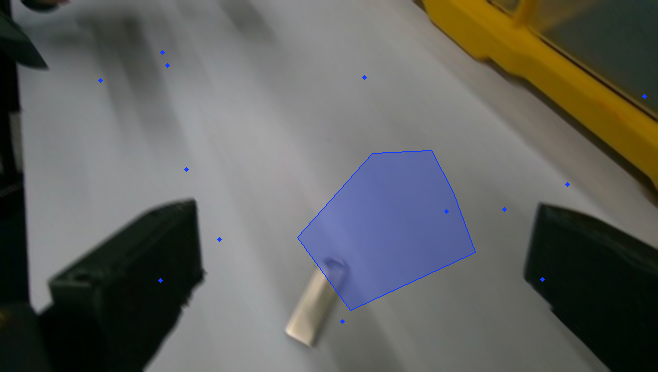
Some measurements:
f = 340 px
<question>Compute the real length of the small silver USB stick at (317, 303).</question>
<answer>about 3.7 centimetres</answer>
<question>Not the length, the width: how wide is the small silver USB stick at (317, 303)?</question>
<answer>about 1.3 centimetres</answer>
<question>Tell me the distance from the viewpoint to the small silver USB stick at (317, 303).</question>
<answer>about 14.7 centimetres</answer>
